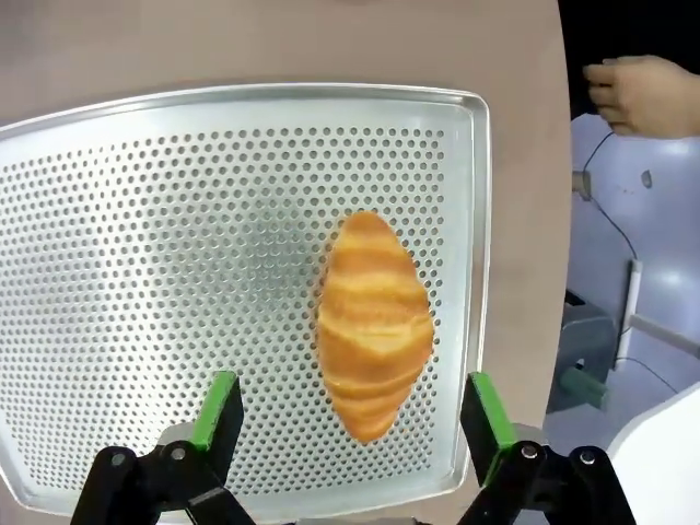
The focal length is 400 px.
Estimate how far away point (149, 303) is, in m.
0.224
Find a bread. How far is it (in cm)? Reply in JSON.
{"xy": [372, 322], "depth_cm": 20.5}
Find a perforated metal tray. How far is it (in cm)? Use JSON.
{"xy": [132, 275], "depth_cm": 21.7}
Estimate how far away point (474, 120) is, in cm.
23.8
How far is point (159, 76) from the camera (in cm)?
19.7
